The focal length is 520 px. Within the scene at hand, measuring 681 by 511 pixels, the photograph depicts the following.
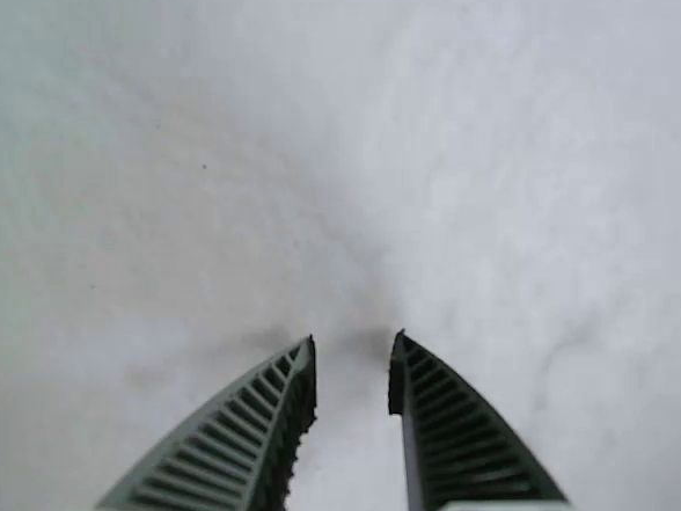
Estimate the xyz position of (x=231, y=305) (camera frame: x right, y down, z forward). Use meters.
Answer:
(-0.027, 0.012, 0.128)

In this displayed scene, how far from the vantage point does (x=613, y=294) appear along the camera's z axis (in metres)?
0.127

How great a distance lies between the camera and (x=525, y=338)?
12.8 centimetres

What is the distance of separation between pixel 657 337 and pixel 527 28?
0.264 feet

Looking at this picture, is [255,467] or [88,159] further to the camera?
[88,159]

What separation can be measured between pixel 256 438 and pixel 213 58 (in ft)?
0.274

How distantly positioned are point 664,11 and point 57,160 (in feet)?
0.471

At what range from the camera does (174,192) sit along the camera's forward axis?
124mm

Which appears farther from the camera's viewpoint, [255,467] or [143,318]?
[143,318]

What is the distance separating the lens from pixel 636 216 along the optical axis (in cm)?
12.5

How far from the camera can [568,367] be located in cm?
12.9

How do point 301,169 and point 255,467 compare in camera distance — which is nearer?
point 255,467

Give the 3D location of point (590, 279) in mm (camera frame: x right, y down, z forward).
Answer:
(61, 6, 127)

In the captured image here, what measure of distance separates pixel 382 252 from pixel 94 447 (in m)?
0.087

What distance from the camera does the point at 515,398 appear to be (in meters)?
0.130

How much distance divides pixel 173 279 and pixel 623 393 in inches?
4.52

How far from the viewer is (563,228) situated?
0.411ft

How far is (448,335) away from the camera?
0.128m

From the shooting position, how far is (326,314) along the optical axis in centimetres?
12.8

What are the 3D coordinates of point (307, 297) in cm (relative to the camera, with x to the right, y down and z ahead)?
(-0.8, 1.0, 12.7)

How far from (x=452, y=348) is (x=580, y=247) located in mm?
39
